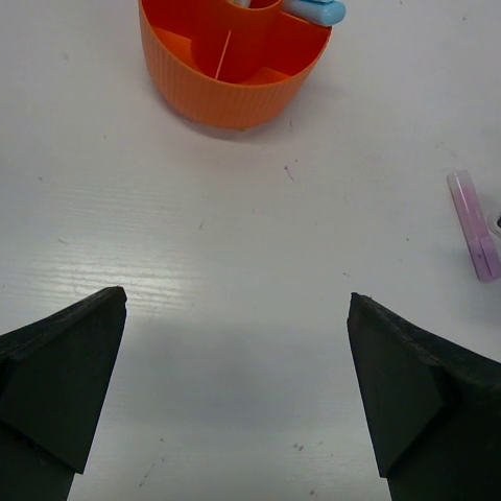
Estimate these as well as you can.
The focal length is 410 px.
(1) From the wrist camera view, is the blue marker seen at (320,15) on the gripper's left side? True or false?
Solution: False
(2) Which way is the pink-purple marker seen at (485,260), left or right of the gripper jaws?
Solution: Right
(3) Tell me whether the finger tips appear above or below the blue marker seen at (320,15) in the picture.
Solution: Below
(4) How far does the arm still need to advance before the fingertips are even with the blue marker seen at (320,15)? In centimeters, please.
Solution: Approximately 24.3 centimeters
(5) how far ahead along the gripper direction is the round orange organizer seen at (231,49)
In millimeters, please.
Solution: Approximately 241 millimeters
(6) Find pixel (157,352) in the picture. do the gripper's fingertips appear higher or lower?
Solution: Higher
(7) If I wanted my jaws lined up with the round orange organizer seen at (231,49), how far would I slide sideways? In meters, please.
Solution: Left 0.011 meters
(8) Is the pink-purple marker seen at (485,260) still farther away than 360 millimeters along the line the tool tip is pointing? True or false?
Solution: False
